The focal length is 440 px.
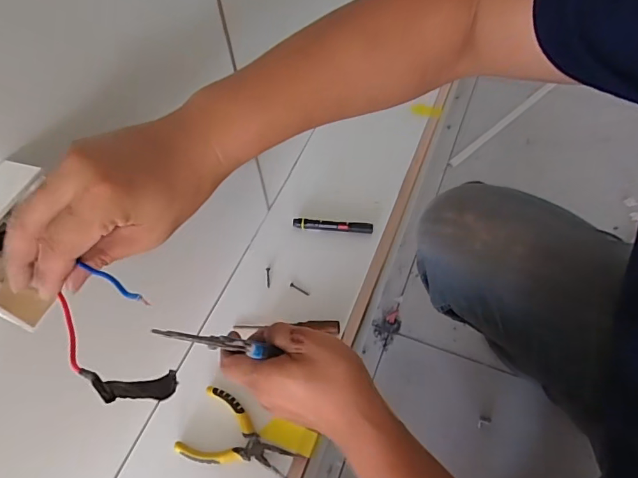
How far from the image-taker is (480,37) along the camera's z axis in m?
0.314

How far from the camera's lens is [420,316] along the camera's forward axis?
840 mm

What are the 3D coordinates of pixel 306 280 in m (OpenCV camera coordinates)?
(-0.019, 0.064, 0.689)

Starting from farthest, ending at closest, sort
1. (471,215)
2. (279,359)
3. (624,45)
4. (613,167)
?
(613,167), (471,215), (279,359), (624,45)

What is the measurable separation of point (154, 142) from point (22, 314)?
154 millimetres

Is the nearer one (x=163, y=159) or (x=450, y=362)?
(x=163, y=159)

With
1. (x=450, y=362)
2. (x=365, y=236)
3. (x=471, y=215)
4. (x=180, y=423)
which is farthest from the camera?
(x=450, y=362)

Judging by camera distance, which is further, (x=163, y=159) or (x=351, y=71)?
(x=351, y=71)

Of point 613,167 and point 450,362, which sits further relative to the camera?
point 613,167

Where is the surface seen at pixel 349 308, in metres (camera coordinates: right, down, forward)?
(0.046, 0.104, 0.661)

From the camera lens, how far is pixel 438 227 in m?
0.517

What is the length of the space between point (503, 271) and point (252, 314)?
1.167 feet

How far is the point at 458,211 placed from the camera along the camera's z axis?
514mm

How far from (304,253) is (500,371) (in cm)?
40.7

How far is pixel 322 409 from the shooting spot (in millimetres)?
329

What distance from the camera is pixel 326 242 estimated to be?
28.50 inches

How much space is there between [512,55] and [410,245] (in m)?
0.623

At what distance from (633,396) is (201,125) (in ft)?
1.090

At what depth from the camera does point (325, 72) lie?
32.2cm

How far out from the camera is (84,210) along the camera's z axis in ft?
0.825

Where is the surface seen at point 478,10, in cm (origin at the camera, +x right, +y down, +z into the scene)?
(10.9, -15.5, 30.6)

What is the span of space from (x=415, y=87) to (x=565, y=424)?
659 mm

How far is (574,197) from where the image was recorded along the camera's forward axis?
959mm
